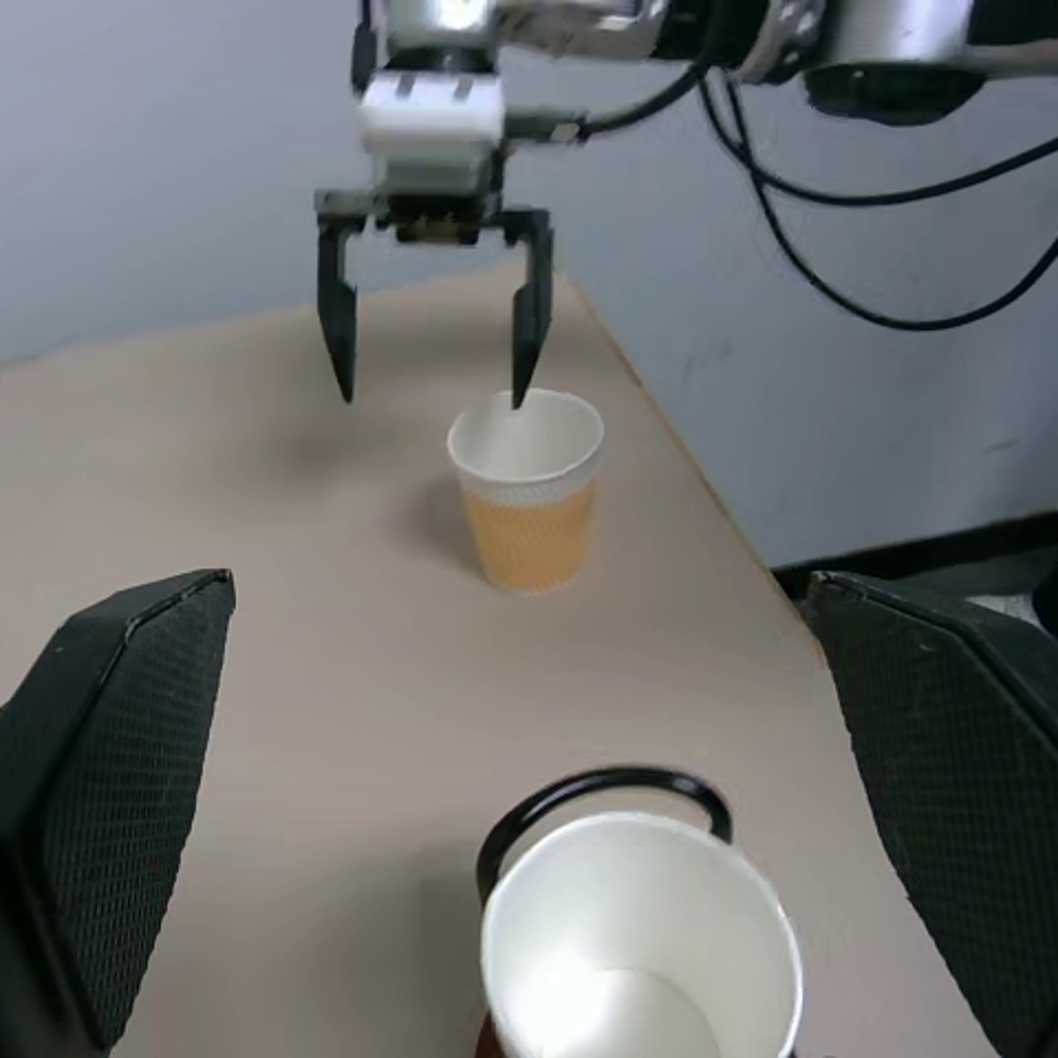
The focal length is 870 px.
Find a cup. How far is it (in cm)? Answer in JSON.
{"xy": [545, 534], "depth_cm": 40.6}
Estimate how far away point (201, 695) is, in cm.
9.2
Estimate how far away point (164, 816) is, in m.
0.080
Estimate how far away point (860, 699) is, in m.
0.092
